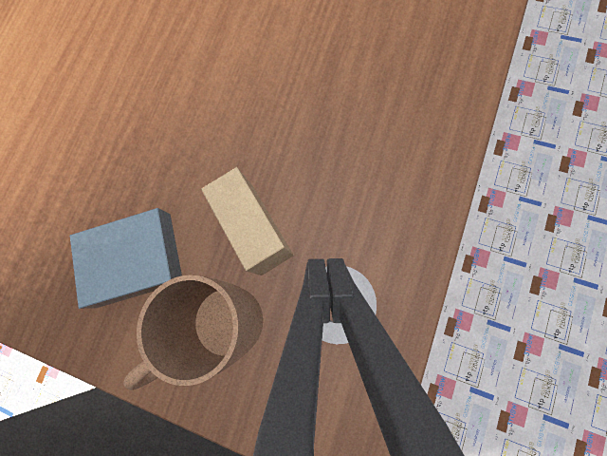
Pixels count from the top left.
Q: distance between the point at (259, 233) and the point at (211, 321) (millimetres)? 100mm.
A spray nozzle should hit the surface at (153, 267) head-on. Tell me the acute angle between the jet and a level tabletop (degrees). 90°.
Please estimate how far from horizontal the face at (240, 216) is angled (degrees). 0°.
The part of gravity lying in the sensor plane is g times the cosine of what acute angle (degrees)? 76°.
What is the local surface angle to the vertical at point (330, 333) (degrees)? 90°.
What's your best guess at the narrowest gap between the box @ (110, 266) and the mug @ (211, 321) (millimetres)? 25mm.
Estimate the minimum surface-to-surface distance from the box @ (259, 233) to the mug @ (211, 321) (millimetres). 15mm.
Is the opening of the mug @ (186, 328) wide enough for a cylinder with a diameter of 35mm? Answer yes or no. Yes.
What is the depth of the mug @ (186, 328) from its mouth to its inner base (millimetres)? 80mm.
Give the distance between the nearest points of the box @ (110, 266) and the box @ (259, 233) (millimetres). 53mm.
